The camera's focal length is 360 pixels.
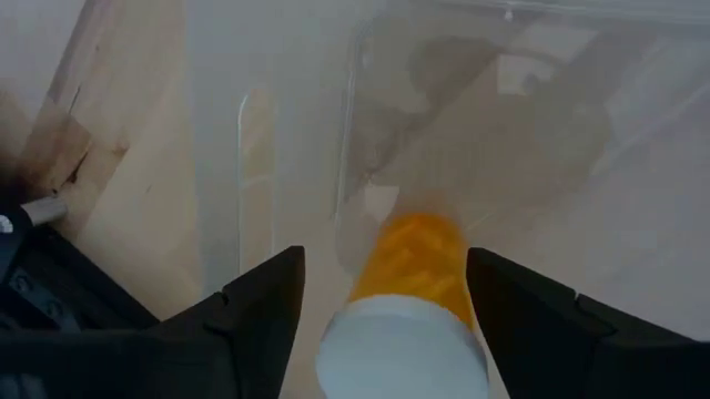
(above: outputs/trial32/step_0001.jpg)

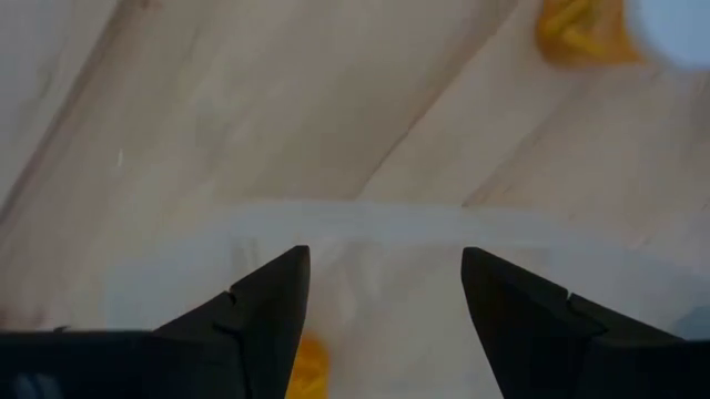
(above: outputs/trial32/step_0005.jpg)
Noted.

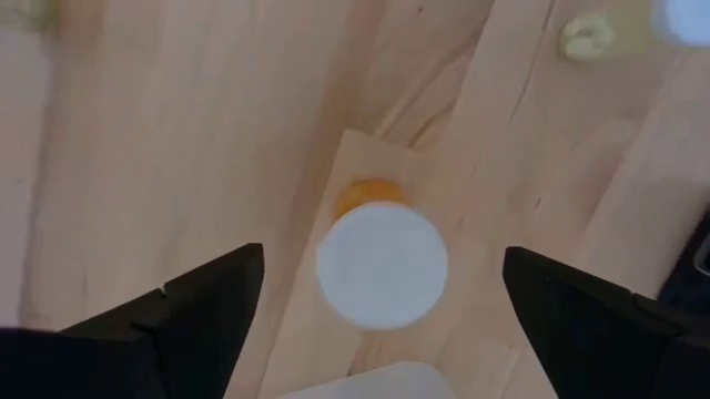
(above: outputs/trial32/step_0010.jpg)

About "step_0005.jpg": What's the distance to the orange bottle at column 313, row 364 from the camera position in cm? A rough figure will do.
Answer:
About 20 cm from the camera.
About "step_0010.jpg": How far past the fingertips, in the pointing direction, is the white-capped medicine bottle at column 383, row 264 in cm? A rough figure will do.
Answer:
Roughly 1 cm.
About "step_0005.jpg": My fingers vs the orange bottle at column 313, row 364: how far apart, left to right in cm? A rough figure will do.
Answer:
About 4 cm left, I think.
